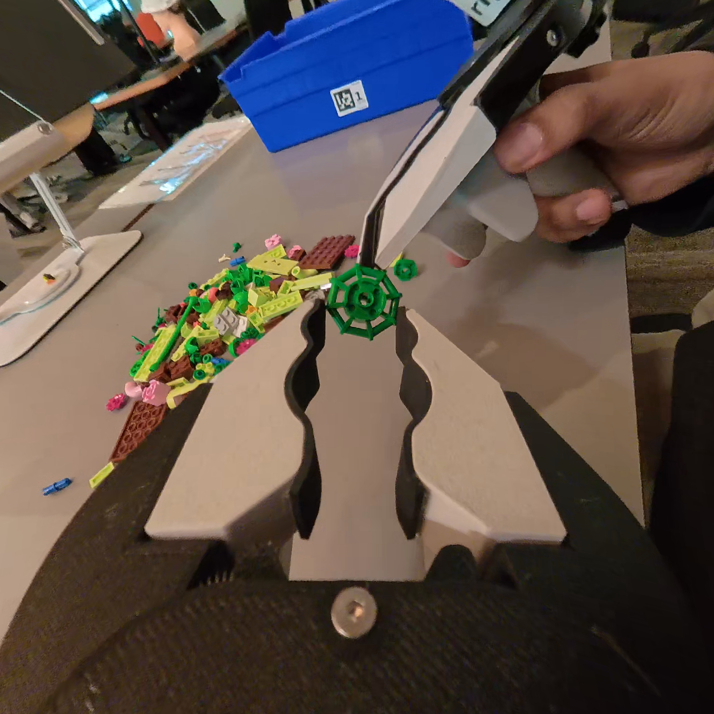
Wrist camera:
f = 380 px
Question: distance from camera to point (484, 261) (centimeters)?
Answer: 25.3

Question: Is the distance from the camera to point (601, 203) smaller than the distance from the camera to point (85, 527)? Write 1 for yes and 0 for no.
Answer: 0

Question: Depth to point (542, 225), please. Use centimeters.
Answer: 19.6

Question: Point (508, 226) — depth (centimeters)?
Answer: 16.0

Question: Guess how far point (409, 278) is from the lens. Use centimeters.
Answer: 26.6

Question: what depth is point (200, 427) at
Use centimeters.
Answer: 8.4

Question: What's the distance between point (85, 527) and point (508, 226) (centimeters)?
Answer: 16.7

